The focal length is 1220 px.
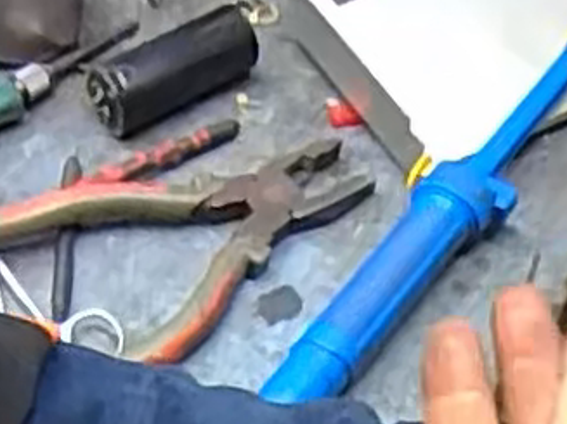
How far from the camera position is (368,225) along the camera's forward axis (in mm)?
575

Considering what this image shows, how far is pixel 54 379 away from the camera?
1.225ft

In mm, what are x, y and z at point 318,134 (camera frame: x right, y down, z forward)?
(17, -39, 612)

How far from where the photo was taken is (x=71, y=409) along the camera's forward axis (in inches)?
14.38

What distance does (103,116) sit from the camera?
611 mm

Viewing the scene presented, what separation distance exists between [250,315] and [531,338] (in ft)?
0.73

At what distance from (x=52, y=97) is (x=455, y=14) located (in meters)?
0.23

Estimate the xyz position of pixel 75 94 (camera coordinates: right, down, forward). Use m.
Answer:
(-0.108, -0.061, 0.628)

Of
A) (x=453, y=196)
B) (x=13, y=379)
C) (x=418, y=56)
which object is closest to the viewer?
(x=13, y=379)

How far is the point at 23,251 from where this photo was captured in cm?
55.1

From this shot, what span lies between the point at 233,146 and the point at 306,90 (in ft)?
0.19

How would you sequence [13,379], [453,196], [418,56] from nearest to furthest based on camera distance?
[13,379], [453,196], [418,56]

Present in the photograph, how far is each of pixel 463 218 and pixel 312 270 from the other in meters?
0.07

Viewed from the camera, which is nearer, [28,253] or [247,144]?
[28,253]

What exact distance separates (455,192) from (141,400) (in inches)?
8.85

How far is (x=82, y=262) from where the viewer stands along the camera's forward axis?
0.55m

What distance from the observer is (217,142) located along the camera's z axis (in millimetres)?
606

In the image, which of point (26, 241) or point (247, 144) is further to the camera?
point (247, 144)

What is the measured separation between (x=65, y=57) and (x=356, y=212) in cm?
17.6

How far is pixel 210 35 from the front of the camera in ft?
2.06

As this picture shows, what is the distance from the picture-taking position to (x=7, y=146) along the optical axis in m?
0.60

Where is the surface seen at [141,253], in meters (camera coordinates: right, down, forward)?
(-0.065, 0.019, 0.554)
